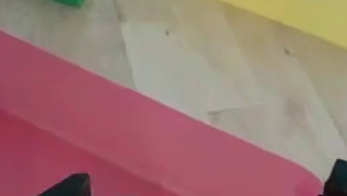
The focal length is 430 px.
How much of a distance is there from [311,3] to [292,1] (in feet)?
0.048

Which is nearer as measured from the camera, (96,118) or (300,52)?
(96,118)

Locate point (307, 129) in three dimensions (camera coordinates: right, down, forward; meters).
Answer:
(0.097, 0.023, 0.312)

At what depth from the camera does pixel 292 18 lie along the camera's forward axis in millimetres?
371

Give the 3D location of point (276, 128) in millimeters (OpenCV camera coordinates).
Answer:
(74, 22, 309)

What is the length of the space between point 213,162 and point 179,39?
0.143 m

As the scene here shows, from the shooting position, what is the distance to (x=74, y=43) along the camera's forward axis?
0.333 meters

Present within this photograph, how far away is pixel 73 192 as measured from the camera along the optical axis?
3.53 inches

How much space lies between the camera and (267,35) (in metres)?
0.368

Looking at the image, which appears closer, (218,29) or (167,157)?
(167,157)

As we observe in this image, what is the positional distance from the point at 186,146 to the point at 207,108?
8.1 centimetres

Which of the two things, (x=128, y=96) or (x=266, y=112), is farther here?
(x=266, y=112)

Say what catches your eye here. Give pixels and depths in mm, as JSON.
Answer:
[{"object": "pink tray", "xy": [39, 141], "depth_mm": 274}]

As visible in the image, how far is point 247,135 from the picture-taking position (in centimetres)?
30.1

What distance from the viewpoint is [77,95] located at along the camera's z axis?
0.245 meters

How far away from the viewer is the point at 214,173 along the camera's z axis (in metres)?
0.241

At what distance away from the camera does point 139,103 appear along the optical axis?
0.228 meters

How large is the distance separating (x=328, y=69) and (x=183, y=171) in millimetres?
171
